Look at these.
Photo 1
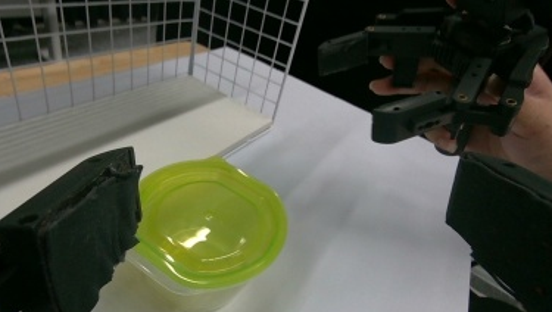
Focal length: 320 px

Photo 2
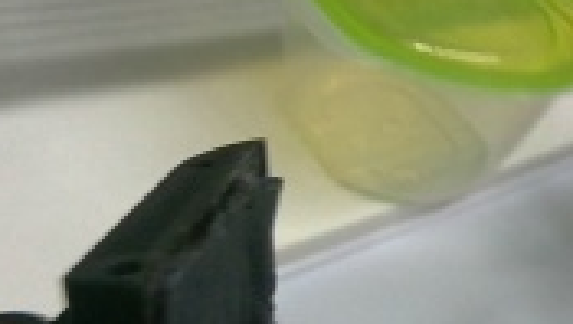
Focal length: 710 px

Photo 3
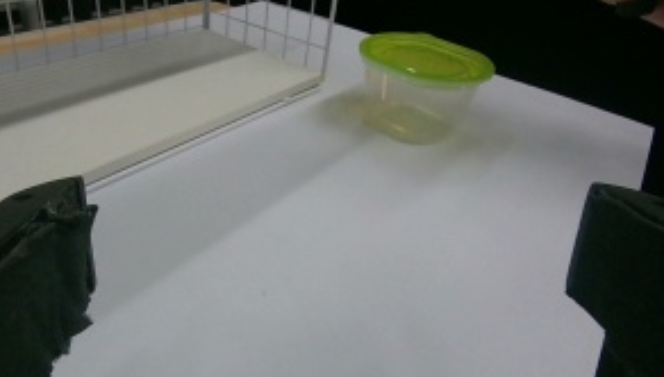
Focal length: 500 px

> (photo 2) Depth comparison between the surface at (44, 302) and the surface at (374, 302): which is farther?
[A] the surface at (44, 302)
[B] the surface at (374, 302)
B
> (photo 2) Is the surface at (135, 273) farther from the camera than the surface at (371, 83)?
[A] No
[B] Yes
A
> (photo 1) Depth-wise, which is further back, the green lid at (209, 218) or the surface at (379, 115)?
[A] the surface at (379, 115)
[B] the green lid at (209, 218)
B
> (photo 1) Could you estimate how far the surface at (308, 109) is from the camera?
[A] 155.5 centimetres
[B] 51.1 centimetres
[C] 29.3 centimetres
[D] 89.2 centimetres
B
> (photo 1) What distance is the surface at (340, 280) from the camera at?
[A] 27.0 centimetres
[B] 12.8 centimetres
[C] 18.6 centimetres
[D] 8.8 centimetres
A
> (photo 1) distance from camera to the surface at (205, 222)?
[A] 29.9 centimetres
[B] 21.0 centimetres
B
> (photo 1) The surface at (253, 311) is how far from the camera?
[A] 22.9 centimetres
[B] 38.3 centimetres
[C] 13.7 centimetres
A
